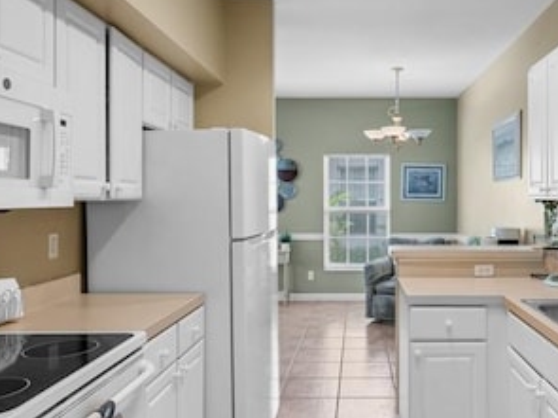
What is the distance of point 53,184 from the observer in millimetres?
1904

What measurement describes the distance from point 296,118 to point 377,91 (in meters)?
1.16

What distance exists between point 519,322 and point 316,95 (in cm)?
554

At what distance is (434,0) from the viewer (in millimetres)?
3819

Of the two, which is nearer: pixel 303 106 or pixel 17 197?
pixel 17 197

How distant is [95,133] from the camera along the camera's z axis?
2523 mm

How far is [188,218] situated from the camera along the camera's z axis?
2947mm

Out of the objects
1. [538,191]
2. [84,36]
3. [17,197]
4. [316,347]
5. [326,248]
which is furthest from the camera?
[326,248]

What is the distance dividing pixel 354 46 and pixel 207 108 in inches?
70.5

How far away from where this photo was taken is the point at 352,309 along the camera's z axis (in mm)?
7077

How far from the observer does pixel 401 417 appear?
310 cm

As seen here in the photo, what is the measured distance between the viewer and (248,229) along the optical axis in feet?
9.91

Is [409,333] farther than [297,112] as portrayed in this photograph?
No

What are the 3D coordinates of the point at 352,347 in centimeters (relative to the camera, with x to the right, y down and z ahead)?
(68, 124, 531)

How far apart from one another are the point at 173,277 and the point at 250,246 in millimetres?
397

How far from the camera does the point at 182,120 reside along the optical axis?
3.61m

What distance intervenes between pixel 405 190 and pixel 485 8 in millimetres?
3822

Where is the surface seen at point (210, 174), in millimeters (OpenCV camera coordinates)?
(-313, -169, 2929)

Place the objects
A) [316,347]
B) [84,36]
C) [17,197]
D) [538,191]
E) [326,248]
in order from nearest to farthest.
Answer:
[17,197]
[84,36]
[538,191]
[316,347]
[326,248]

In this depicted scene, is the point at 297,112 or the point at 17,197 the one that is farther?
the point at 297,112

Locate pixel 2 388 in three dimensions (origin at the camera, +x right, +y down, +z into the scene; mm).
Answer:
(-657, 434, 1573)

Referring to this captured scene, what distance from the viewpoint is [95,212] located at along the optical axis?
2.99 metres

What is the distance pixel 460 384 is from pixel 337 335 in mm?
3159
